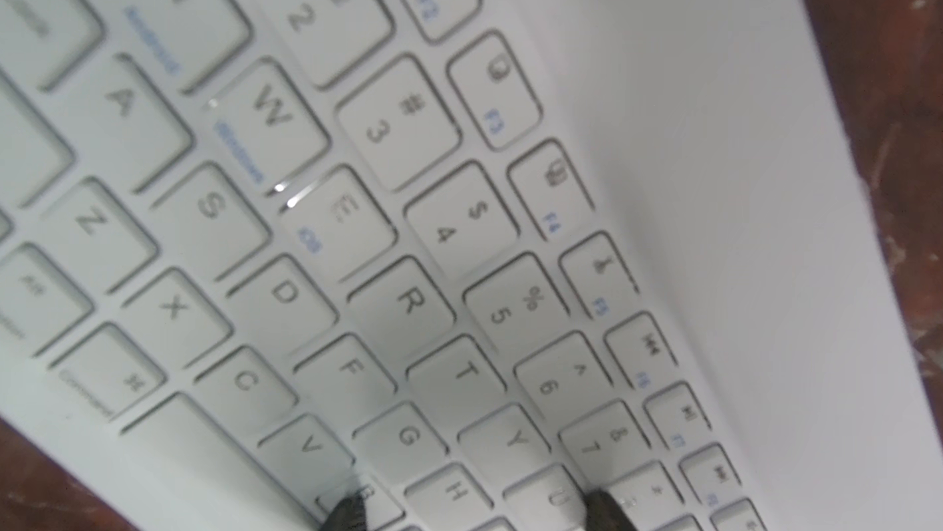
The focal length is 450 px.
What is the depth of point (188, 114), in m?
0.066
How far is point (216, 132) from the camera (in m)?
0.067
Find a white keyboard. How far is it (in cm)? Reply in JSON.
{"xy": [209, 145], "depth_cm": 6.7}
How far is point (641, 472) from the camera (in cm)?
9.0
